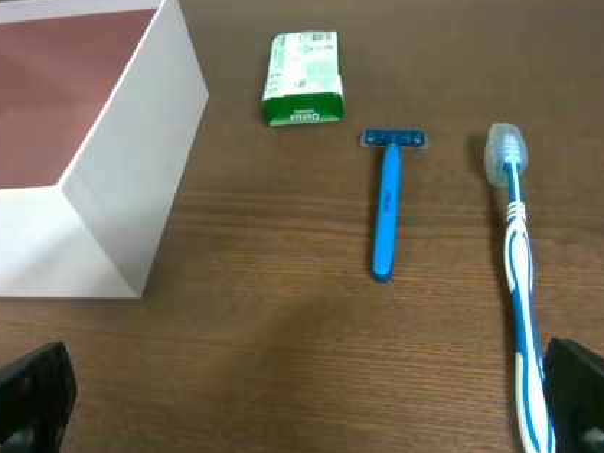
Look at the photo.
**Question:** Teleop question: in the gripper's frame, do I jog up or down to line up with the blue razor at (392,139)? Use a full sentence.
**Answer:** In the gripper frame, the vertical direction toward the blue razor at (392,139) is down.

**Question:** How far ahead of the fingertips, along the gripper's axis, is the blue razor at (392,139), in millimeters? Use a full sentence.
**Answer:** To be level with the blue razor at (392,139), the gripper must still advance 227 millimeters.

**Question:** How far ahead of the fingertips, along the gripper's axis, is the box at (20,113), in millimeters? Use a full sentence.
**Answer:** To be level with the box at (20,113), the gripper must still advance 327 millimeters.

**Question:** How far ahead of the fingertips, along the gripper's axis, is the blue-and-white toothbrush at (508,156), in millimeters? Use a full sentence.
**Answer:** To be level with the blue-and-white toothbrush at (508,156), the gripper must still advance 183 millimeters.

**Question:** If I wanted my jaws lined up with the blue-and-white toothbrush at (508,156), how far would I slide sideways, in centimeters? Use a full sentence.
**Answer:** The sideways correction needed to align the end effector with the blue-and-white toothbrush at (508,156) is 12.0 centimeters to the right.

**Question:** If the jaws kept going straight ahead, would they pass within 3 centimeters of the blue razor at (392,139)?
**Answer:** No.

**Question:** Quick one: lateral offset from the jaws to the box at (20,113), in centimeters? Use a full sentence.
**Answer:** To line the gripper up with the box at (20,113), it needs to move 24.4 centimeters to the left.

